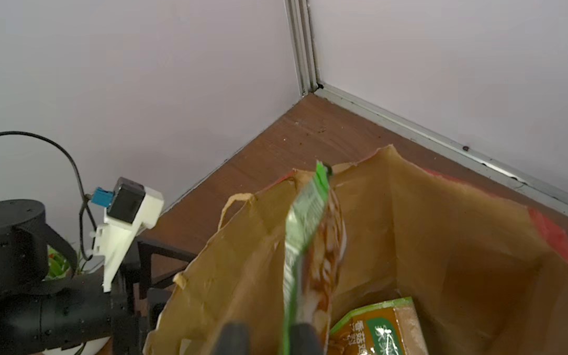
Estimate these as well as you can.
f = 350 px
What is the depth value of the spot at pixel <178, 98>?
About 58.9 cm.
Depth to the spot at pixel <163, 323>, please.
About 23.2 cm.
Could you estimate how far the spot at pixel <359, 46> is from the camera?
About 60.0 cm.
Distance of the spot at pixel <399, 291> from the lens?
About 35.9 cm.
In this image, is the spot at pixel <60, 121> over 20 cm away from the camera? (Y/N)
Y.
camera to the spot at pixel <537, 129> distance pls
About 48.8 cm.
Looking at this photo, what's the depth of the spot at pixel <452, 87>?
About 53.3 cm.
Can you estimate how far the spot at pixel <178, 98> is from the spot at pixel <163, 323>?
About 43.0 cm.
